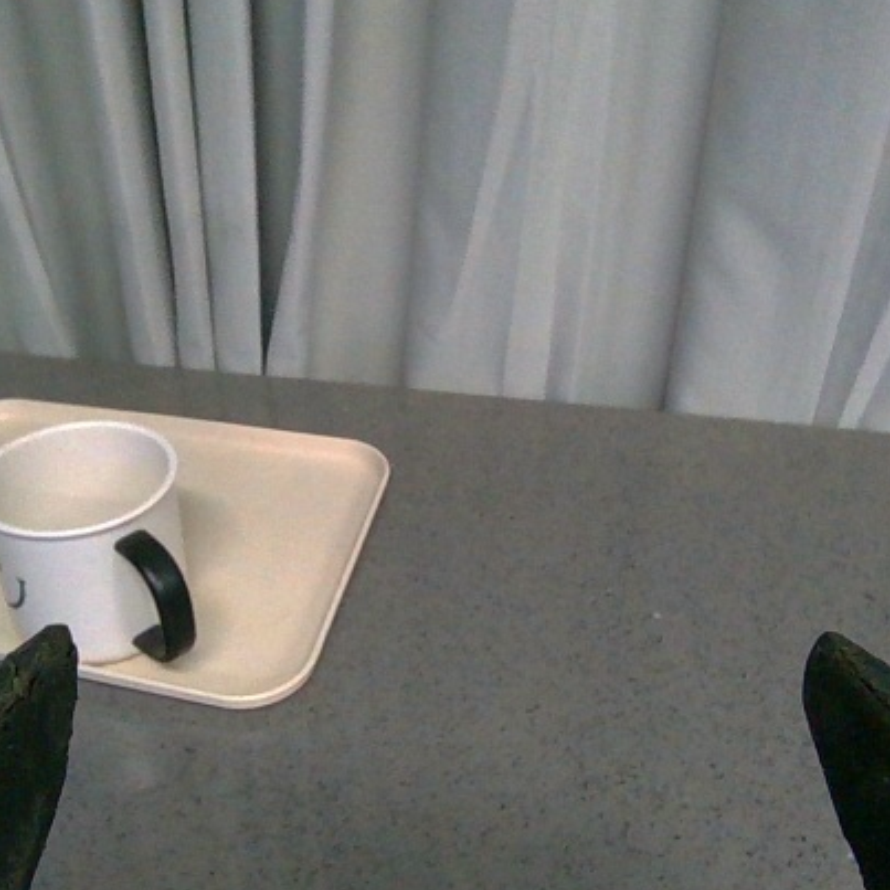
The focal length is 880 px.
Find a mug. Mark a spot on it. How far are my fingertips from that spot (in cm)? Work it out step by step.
Where the fingertips would meet: pixel (438, 656), depth ≈ 10.0 cm
Mug: pixel (82, 537), depth ≈ 38.1 cm
Ahead = object depth − fingertip depth = 38.1 − 10.0 = 28.1 cm
Right of the fingertips ≈ -13.2 cm
Down from the fingertips ≈ 1.2 cm
Distance = √(ahead² + right² + down²) = √(28.1² + (-13.2)² + 1.2²) = 31.1 cm
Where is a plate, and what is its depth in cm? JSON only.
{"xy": [292, 515], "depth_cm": 53.3}
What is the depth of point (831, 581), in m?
0.479
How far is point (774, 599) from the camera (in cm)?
46.7
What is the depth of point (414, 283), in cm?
63.1
